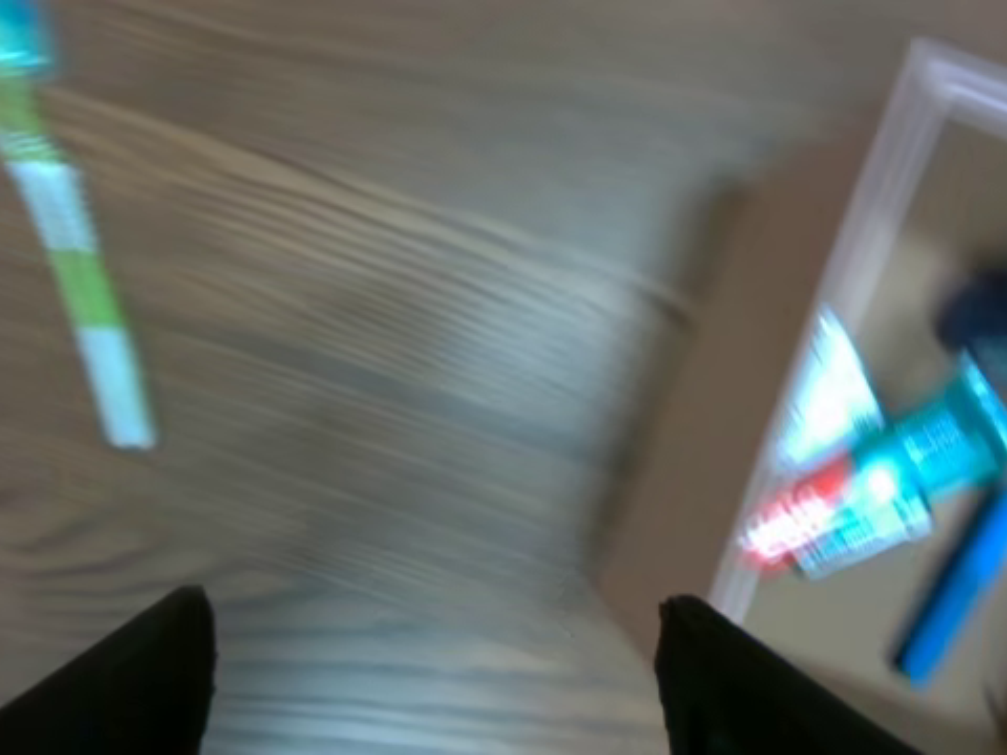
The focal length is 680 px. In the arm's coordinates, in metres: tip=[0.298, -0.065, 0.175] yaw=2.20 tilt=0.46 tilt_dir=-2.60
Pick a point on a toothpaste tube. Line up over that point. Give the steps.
Toothpaste tube: pixel (951, 447)
Where the gripper would land: (420, 461)
Offset right in the image ≈ 0.200 m
Offset up in the image ≈ 0.009 m
Image right, in the arm's axes = (cos(yaw), sin(yaw)) = (cos(2.20), sin(2.20)) = (-0.589, 0.808)
Image up, in the arm's axes = (-sin(yaw), cos(yaw)) = (-0.808, -0.589)
Move = offset right × image right + offset up × image up = 0.200 × (-0.589, 0.808) + 0.009 × (-0.808, -0.589) = (-0.125, 0.156) m
Goal = tip + move = (0.298, -0.065) + (-0.125, 0.156) = (0.173, 0.091) m
Length of the move = √((-0.125)² + 0.156²) = 0.200 m
Already lined up (within 0.02 m)? 0.200 ≥ 0.02, so no
